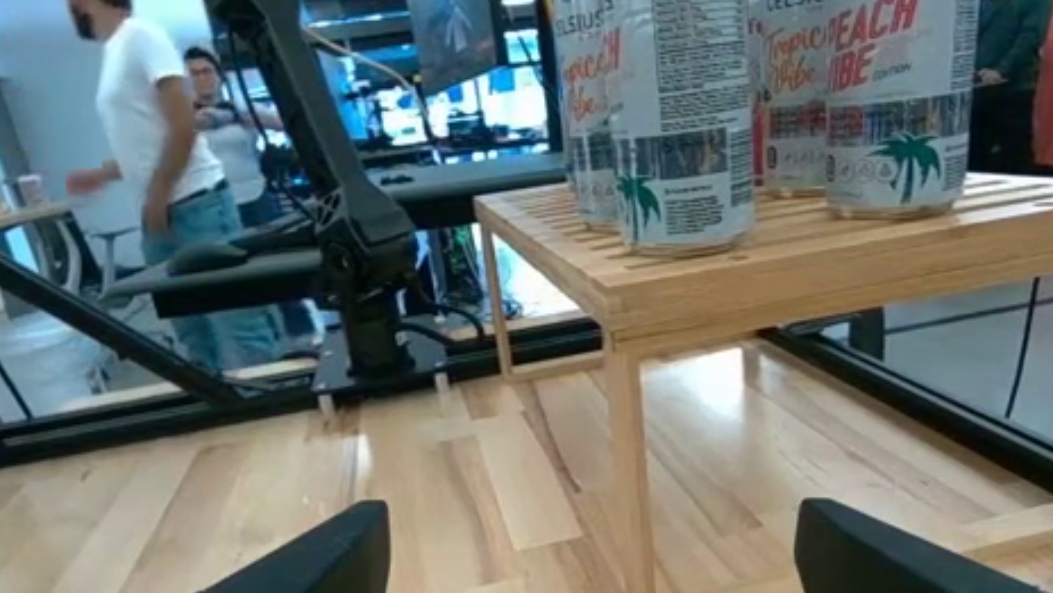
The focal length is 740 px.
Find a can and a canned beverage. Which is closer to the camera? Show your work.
Can: pixel (904, 28), depth ≈ 28.4 cm
Canned beverage: pixel (793, 19), depth ≈ 36.7 cm
Depths: 28.4 < 36.7
Answer: can
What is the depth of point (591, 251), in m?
0.330
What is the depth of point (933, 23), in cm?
28.3
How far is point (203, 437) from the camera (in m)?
0.657
